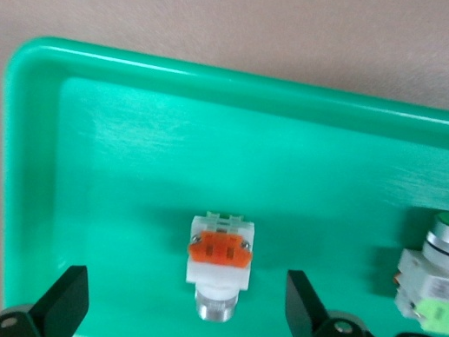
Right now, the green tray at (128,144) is 9.7 centimeters from the gripper tips.
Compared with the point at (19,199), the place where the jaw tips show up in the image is lower.
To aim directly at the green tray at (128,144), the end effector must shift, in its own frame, up.
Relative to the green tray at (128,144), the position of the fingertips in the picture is lower.
